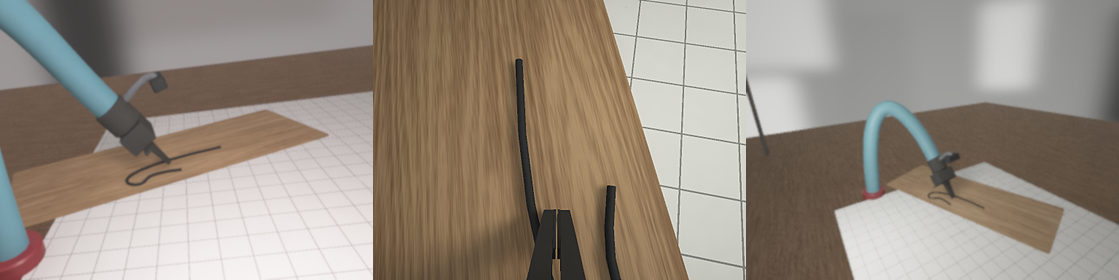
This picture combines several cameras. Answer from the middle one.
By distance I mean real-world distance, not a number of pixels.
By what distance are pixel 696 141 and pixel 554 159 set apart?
0.108 meters

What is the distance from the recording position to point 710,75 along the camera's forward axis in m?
0.185

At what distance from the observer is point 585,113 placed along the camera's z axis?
0.577 feet

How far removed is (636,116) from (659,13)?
107 mm

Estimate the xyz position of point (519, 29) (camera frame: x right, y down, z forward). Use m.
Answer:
(-0.035, -0.098, 0.200)

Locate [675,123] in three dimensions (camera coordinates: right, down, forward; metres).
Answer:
(0.090, -0.013, 0.174)

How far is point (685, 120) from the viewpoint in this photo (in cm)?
17.4

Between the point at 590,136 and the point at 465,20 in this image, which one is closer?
the point at 590,136

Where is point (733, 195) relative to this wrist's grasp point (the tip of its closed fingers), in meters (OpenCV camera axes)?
(0.124, -0.010, 0.009)

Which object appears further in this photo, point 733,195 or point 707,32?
point 707,32

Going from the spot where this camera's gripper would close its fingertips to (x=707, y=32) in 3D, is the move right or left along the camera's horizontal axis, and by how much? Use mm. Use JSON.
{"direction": "right", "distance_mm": 132}

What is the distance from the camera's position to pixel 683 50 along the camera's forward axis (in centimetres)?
19.3

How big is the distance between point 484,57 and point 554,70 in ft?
0.203

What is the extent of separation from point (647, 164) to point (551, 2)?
0.167 metres

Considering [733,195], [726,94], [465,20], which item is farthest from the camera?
[465,20]

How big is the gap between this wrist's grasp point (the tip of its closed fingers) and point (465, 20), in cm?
18.6

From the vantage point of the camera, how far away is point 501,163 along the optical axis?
0.543 ft

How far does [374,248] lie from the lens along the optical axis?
0.150 meters

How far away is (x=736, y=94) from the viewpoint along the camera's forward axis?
7.08 inches

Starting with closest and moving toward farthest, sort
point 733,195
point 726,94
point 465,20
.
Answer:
point 733,195
point 726,94
point 465,20

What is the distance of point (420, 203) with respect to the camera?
0.519 feet

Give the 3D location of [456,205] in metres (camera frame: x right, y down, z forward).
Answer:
(-0.072, 0.046, 0.157)

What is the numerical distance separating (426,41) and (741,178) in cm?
27.5

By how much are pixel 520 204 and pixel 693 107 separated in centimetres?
15.1

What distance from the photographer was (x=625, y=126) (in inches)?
6.77
